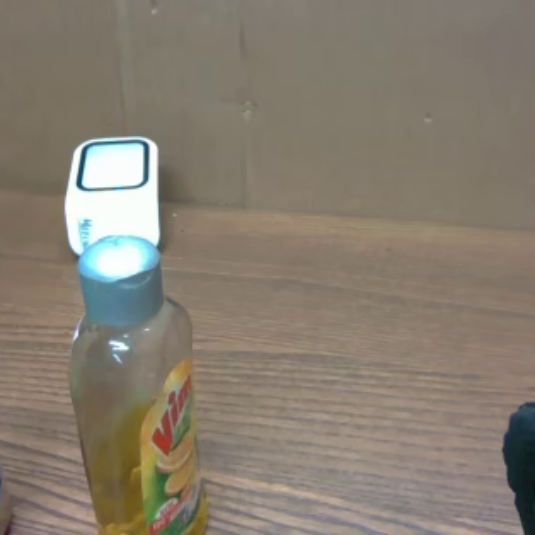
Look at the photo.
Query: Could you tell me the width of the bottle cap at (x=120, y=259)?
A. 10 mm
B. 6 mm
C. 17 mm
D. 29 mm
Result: D
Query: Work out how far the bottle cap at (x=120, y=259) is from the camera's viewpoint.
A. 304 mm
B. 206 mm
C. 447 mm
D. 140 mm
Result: B
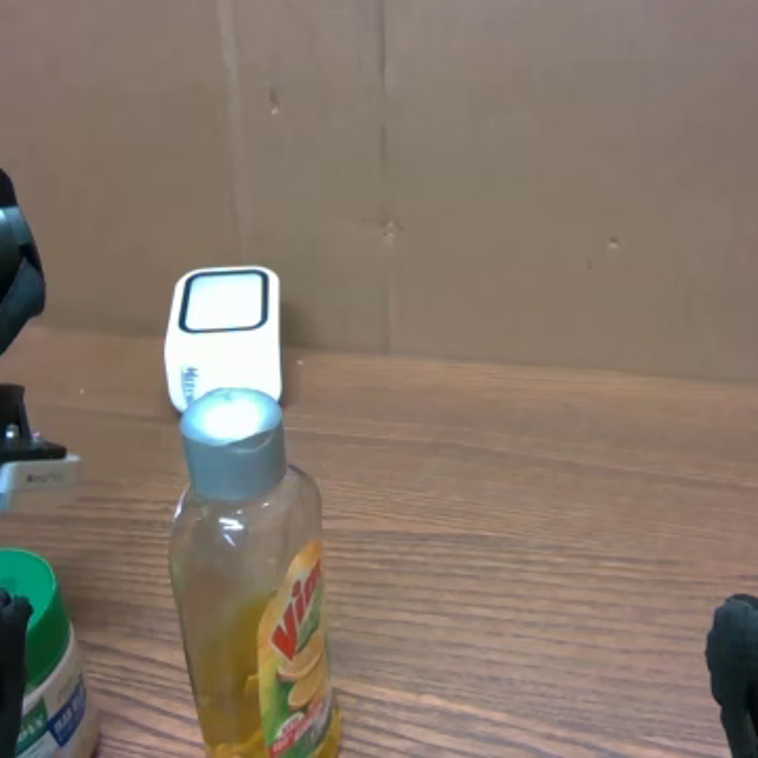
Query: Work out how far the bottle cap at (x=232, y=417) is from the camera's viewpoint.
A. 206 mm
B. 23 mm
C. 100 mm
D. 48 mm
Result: A
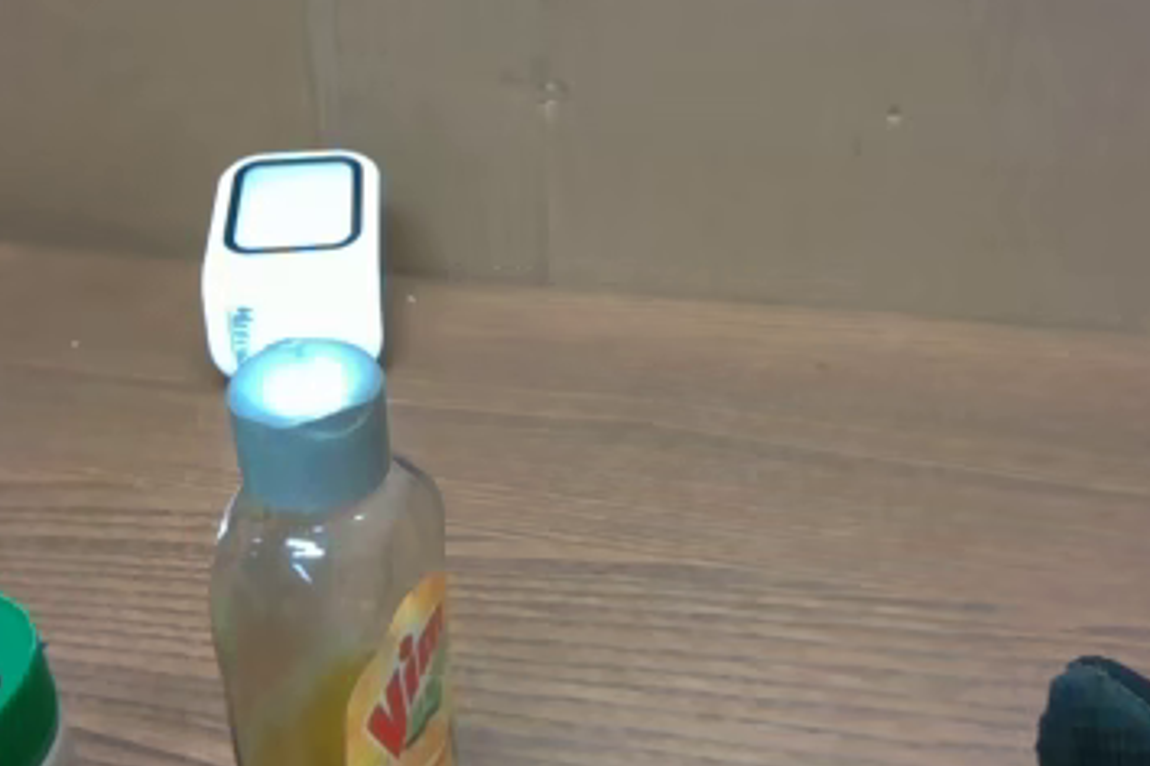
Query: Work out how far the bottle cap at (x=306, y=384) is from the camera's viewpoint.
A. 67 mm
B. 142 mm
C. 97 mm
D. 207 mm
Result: D
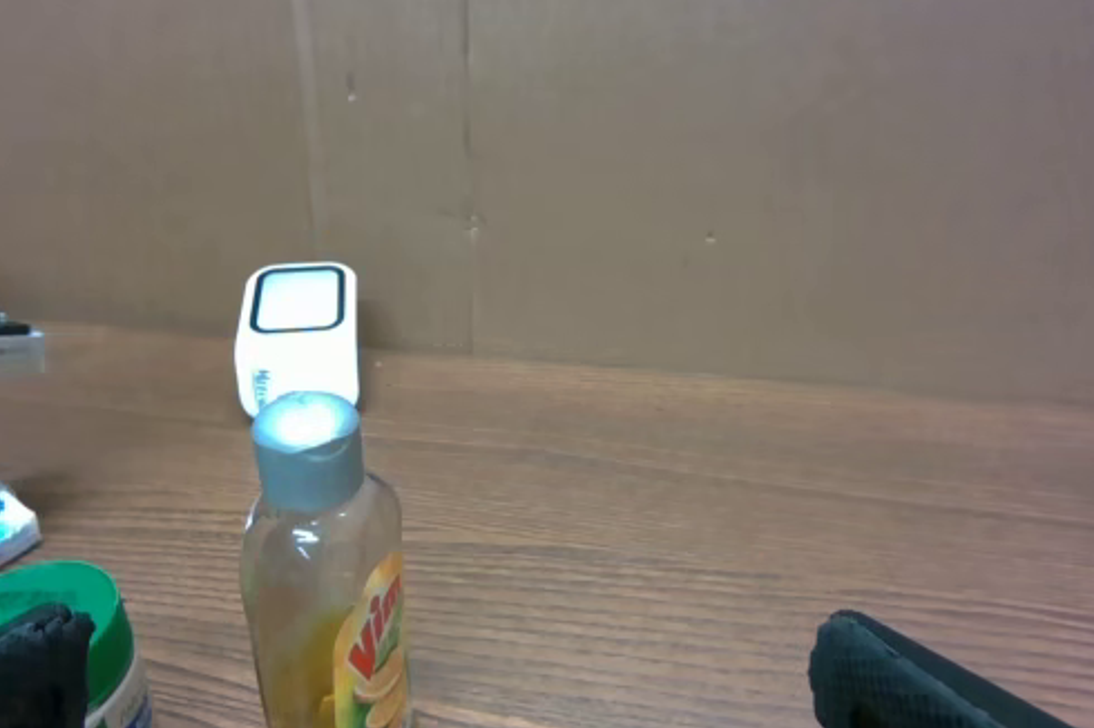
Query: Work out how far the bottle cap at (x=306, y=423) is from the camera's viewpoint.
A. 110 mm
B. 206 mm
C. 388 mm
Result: B
